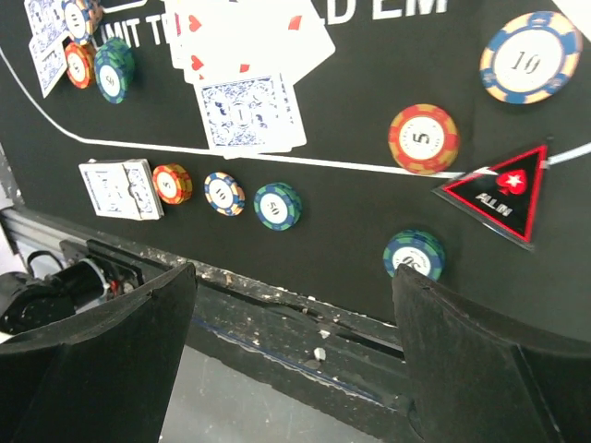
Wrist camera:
<question>Work out how far the red triangular marker is from the camera's viewpoint. Round it.</question>
<answer>21 centimetres from the camera.</answer>
<question>Should the hand be moved left or right to match up with the red triangular marker?</question>
<answer>It's right for the red triangular marker.</answer>
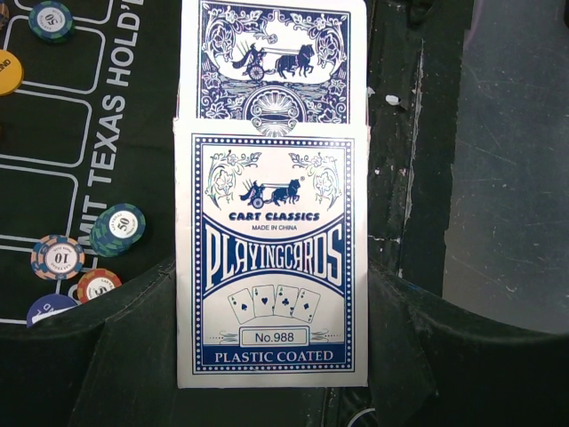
<question>Work out how far the yellow disc near (14, 76) is from the camera's viewpoint. Round it.</question>
<answer>35 centimetres from the camera.</answer>
<question>Should the hand be moved left or right to match up with the yellow disc near (14, 76)?</question>
<answer>It's left for the yellow disc near (14, 76).</answer>
